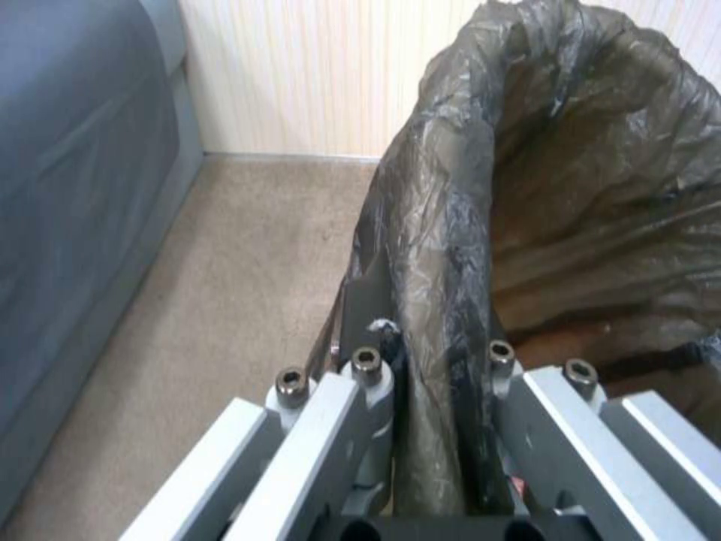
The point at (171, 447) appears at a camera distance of 46.4 cm.
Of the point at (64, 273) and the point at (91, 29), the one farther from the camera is the point at (91, 29).
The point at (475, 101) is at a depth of 13.3 cm.
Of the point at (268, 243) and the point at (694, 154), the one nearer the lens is the point at (694, 154).
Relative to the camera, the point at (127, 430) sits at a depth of 47.8 cm.
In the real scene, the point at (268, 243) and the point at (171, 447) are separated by 30.7 cm, point to point.
